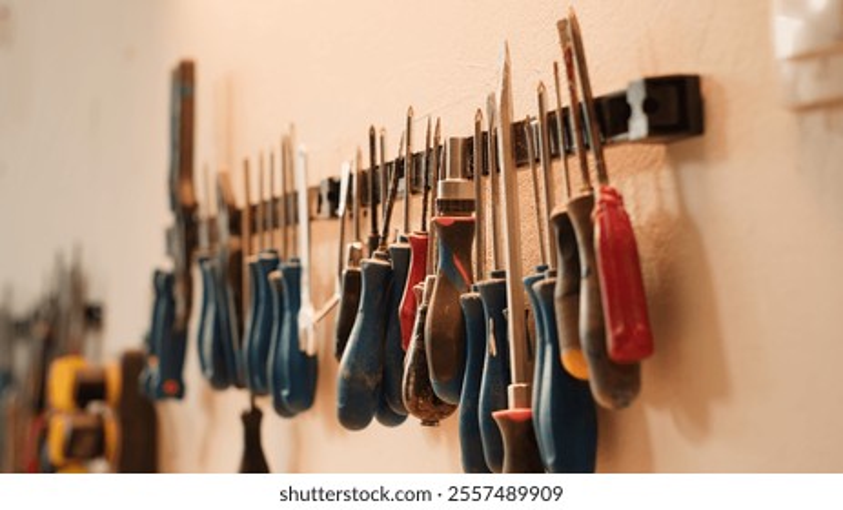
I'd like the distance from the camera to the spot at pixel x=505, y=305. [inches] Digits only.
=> 37.7
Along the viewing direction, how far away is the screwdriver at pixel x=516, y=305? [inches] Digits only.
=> 37.0
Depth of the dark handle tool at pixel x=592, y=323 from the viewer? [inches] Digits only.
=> 33.7
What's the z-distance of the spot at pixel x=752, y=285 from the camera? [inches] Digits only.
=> 33.3
